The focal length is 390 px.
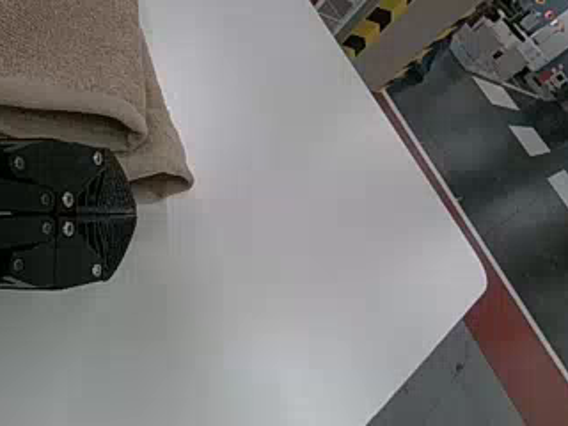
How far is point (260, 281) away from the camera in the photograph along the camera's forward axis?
26.0 cm

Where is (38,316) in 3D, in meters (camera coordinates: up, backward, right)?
(-0.047, -0.167, -0.111)

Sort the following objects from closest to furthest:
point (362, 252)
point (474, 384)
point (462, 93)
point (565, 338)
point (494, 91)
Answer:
point (362, 252) → point (474, 384) → point (565, 338) → point (462, 93) → point (494, 91)

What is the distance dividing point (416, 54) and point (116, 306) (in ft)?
9.659

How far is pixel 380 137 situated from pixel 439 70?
5.002 meters

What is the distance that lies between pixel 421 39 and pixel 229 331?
2.784 meters

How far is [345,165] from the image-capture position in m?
0.413

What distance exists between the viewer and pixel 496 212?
3443mm

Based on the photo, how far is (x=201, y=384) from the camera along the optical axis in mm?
200

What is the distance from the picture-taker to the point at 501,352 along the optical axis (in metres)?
2.402

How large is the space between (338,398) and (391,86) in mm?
3496

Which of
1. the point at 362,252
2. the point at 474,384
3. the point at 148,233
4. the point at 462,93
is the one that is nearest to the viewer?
the point at 148,233

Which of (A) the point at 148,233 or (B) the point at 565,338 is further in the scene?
(B) the point at 565,338

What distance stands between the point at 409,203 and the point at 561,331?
326.9 cm

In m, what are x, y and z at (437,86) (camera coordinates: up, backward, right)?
(1.424, -4.383, 1.714)

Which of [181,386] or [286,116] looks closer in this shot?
[181,386]

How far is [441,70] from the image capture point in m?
4.909

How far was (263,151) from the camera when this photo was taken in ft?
1.093

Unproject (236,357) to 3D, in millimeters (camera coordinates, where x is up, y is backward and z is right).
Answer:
(-83, -221, -27)

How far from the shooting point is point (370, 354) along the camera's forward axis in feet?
0.961

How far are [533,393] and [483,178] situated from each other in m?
2.006

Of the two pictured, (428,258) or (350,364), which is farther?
(428,258)

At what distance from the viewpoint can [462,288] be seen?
1.442ft
